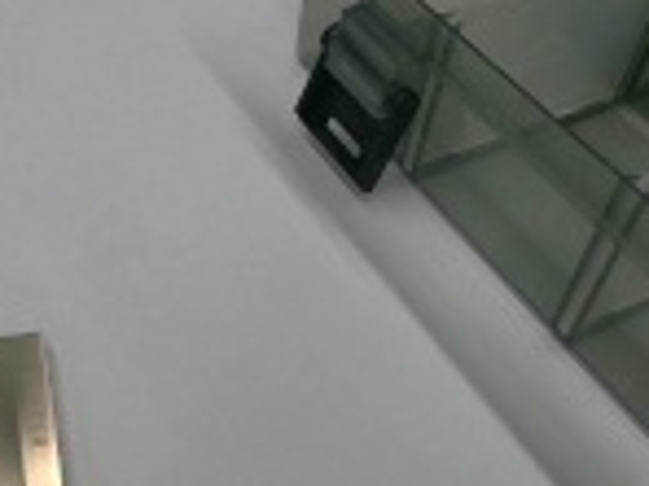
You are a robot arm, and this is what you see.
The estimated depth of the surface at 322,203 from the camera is 20.4 cm.
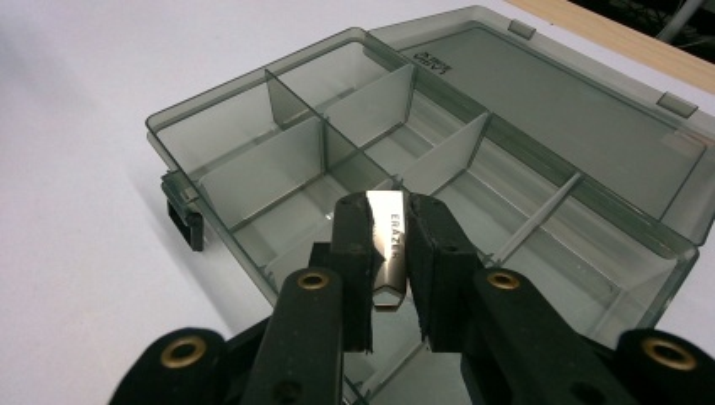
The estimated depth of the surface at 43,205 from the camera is 18.4 cm.
